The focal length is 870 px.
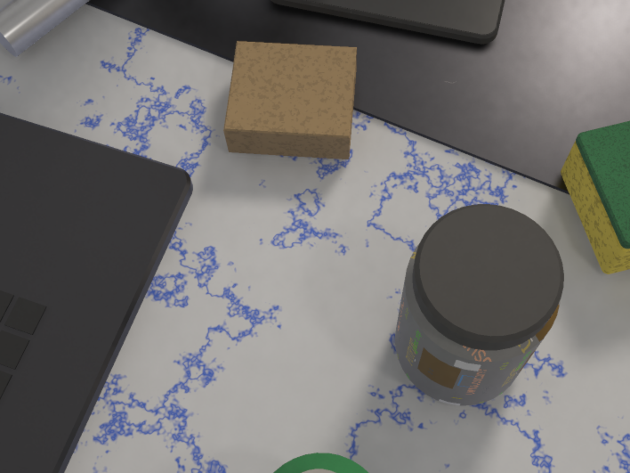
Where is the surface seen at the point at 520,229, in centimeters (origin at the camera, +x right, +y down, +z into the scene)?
(8.4, -0.3, 35.7)

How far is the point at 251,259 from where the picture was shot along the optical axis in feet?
1.539

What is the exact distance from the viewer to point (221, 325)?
1.491 ft

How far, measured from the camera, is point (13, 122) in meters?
0.495

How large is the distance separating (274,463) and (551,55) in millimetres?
284

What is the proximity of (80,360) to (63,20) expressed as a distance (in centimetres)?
21.6

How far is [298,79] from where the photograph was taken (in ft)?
1.578

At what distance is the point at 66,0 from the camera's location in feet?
1.693

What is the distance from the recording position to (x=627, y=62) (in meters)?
0.509

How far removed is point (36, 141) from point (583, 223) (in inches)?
11.99

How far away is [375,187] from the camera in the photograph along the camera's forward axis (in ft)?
1.589

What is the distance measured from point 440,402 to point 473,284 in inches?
4.23

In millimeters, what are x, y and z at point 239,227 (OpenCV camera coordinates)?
(-41, -5, 477)

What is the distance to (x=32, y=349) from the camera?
17.31 inches

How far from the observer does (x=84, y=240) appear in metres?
0.464

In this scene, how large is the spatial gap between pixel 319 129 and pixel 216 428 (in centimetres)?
16.5

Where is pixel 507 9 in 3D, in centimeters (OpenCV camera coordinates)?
(11.7, -13.8, 52.8)
